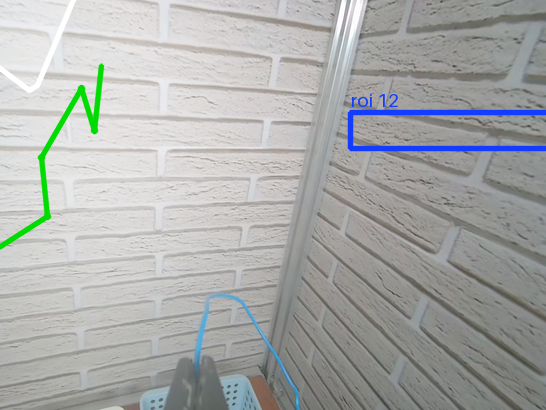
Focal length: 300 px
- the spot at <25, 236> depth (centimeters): 37.4
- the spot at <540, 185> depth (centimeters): 34.9
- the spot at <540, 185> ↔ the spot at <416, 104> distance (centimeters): 15.5
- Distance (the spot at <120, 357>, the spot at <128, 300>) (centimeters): 12.8
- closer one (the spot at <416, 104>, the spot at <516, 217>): spot at <516, 217>
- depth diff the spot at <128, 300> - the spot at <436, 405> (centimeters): 7.1
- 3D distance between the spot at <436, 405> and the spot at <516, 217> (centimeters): 23.5
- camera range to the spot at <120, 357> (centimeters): 53.5
